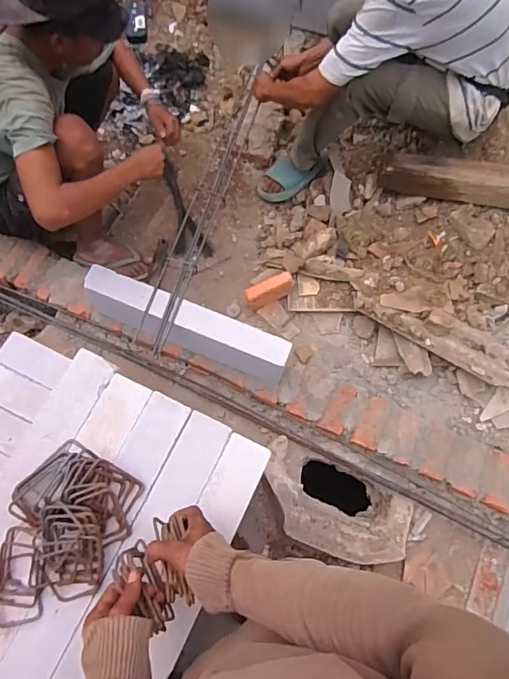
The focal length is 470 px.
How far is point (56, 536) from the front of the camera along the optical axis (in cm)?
67.8

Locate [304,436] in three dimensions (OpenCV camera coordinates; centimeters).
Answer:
(14.8, 28.6, 139.8)

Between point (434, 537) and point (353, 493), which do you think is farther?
point (353, 493)

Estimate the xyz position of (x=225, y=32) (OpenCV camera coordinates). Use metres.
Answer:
(-0.112, -1.189, 1.827)

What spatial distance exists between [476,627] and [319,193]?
1.426 metres

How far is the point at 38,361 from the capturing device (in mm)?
986

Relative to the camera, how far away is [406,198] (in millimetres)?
1521

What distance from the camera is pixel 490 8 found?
3.611ft

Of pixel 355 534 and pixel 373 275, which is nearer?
pixel 355 534

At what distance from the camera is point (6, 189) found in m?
1.269

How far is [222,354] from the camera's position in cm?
144.0

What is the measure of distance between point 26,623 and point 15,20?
3.621 ft

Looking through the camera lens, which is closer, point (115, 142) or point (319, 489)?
point (319, 489)

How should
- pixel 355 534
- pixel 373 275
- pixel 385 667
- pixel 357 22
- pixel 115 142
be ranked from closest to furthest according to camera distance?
pixel 385 667, pixel 357 22, pixel 355 534, pixel 373 275, pixel 115 142

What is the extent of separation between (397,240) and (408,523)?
872 millimetres

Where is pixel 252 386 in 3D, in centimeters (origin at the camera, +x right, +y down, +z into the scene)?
(-0.5, 14.1, 142.8)

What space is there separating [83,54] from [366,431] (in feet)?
4.010

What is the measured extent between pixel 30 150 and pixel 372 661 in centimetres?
112.7

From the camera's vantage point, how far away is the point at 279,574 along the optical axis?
512 millimetres

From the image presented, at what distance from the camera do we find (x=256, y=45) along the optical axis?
1.820 metres

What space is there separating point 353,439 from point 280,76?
113.6 centimetres

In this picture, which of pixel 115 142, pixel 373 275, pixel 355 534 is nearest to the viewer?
pixel 355 534

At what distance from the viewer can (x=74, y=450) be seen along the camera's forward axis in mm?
729
